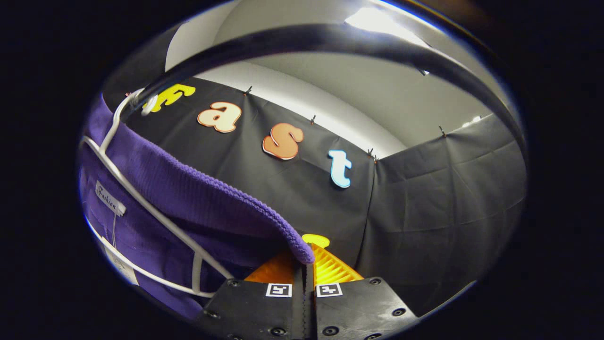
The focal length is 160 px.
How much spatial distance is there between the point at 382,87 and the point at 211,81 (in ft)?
5.406

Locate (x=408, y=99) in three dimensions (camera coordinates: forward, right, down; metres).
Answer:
(1.229, 1.237, -0.984)

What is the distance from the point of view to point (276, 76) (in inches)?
52.61

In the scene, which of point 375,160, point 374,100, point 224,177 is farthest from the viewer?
point 374,100

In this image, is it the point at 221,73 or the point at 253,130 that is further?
the point at 221,73

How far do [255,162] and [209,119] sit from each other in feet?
1.147

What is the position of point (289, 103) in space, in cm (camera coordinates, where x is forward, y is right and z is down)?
(121.5, -11.7, -71.9)

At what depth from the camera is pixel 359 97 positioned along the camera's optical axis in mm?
1523

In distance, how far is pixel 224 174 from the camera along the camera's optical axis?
55.7cm

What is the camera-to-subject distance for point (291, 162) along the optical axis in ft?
2.402

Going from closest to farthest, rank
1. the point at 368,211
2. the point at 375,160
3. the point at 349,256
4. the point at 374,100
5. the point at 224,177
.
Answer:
the point at 224,177, the point at 349,256, the point at 368,211, the point at 375,160, the point at 374,100

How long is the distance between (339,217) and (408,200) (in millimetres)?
445

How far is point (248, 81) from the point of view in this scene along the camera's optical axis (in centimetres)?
111.7

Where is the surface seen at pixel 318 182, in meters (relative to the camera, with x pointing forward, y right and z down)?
(0.763, 0.081, 0.054)

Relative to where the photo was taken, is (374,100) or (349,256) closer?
(349,256)

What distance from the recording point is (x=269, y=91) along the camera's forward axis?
1.169 metres

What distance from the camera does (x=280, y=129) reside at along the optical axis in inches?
30.53

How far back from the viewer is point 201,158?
1.717ft

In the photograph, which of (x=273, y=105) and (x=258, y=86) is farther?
(x=258, y=86)

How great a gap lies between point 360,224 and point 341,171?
380mm

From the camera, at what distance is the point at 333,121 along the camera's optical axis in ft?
4.582

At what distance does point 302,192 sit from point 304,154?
0.232 m

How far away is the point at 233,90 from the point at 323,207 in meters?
0.936
